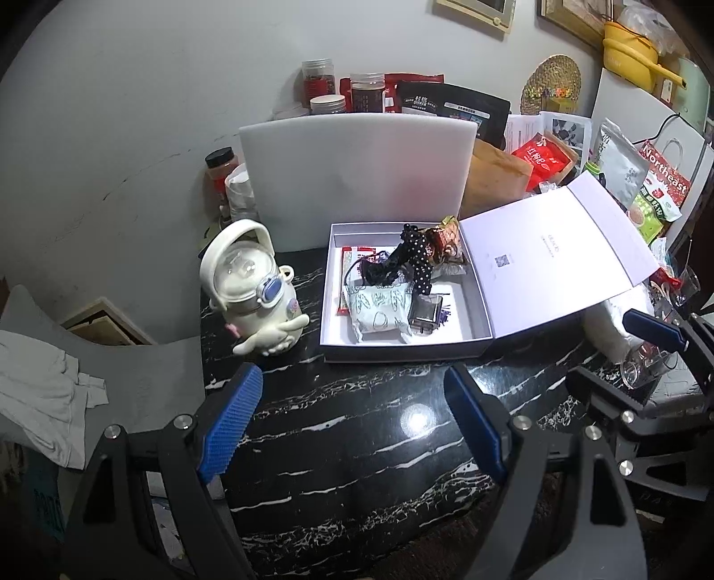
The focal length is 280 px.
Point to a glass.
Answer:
(643, 370)

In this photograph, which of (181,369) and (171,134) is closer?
(171,134)

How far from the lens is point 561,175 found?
0.43 meters

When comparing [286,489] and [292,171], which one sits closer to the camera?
[286,489]

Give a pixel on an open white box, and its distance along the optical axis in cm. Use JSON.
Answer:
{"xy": [402, 353], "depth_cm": 38.9}

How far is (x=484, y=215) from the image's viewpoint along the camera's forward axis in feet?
1.57

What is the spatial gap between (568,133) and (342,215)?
2.214ft

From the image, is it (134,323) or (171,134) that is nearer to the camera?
(171,134)

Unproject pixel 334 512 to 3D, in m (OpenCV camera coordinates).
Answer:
(-0.028, 0.298, 0.289)

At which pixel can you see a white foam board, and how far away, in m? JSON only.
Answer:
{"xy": [357, 174], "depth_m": 0.435}

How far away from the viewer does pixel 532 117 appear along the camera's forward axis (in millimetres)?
474

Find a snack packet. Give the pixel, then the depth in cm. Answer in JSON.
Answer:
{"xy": [446, 243], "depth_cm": 42.5}

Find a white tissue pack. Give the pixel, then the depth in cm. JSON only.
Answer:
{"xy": [379, 308], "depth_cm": 41.8}

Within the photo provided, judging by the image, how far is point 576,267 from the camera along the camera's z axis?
13.09 inches

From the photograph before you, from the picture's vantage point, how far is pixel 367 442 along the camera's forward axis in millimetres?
348

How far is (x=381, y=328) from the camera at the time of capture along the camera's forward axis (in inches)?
16.13

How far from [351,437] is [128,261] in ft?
2.57

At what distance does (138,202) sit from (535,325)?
2.868ft

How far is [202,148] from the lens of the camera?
501 millimetres

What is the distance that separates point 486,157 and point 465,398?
486 mm

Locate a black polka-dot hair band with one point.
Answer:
[413,259]

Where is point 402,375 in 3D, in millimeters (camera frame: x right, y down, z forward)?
(71, 125, 405)

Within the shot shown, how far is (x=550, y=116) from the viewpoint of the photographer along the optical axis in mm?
486
